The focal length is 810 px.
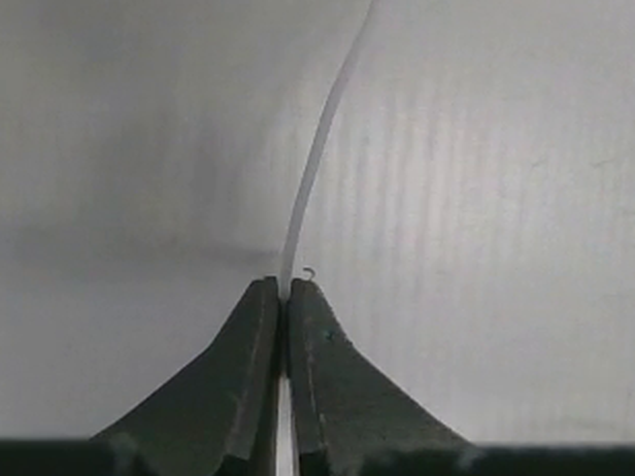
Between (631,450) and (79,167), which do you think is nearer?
(631,450)

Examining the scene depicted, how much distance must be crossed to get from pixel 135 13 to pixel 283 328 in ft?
0.22

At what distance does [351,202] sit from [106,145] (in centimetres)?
4.9

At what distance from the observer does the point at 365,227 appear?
0.16m

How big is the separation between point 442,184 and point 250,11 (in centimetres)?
5.1

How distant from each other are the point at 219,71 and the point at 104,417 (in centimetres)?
7.1

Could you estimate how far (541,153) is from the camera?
0.16 meters

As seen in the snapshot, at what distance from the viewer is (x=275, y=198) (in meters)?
0.16

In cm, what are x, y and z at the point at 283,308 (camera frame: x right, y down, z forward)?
(-0.6, 1.1, 13.1)

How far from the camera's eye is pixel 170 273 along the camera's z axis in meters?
0.16

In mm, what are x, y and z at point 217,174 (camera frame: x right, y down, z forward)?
(-19, -12, 155)

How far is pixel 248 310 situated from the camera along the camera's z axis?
0.13 m

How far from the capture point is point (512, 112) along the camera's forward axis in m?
0.16

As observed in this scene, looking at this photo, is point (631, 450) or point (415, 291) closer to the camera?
point (631, 450)

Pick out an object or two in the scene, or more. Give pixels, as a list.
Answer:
- single white cable [337,93]

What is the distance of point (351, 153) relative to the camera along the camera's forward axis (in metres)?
0.16

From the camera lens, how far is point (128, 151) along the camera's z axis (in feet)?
0.50
